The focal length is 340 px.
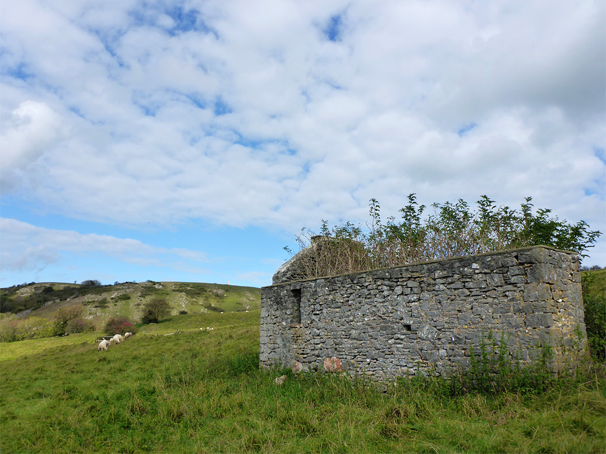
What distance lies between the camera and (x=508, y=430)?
16.2 feet

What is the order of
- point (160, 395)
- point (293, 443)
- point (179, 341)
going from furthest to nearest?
point (179, 341) > point (160, 395) > point (293, 443)

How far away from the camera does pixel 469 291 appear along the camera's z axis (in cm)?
701

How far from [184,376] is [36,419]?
3731mm

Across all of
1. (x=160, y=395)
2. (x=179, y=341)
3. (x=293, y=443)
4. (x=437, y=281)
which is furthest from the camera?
(x=179, y=341)

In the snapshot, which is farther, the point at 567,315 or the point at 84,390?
the point at 84,390

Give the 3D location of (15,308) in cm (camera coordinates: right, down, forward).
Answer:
(-5458, 1550, 6456)

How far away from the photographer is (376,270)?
28.2 ft

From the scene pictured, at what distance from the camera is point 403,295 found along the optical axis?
8.05m

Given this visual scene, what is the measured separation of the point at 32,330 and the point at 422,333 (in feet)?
137

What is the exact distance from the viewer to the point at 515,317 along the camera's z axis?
6.38 m

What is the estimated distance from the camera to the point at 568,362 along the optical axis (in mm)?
5992

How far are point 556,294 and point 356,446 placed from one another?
4560mm

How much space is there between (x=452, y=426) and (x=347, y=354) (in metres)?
3.76

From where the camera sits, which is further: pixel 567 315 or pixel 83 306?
pixel 83 306

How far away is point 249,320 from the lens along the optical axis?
1314 inches

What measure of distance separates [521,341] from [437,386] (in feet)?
6.04

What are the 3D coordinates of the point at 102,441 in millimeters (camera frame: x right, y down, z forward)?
(-3879, 4150, 6578)

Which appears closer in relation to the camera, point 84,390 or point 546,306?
point 546,306

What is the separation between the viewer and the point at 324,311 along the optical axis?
9.72 m

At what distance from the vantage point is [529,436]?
4730mm

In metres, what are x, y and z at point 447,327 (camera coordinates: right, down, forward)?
(3.06, 2.13, 7.20)

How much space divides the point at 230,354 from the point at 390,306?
9043 mm
